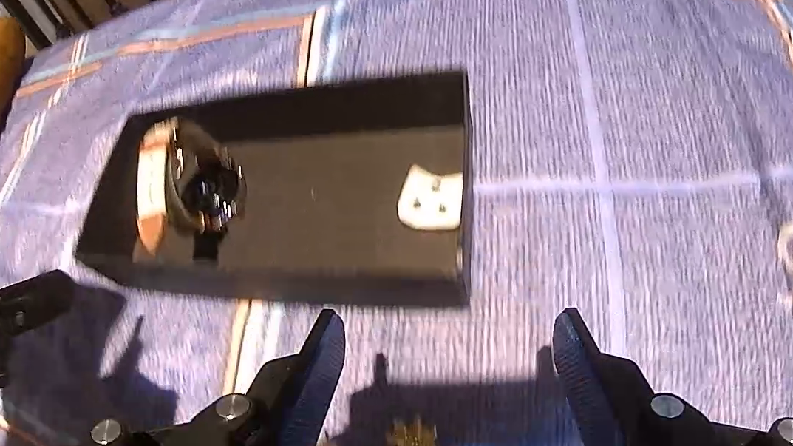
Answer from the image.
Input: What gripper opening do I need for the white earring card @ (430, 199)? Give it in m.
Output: 0.028 m
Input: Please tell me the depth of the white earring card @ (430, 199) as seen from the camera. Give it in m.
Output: 0.204 m
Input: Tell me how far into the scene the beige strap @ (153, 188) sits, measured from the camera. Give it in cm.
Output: 16.9 cm
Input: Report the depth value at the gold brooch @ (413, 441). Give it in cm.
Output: 15.8 cm
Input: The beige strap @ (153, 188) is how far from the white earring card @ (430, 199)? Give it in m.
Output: 0.126 m
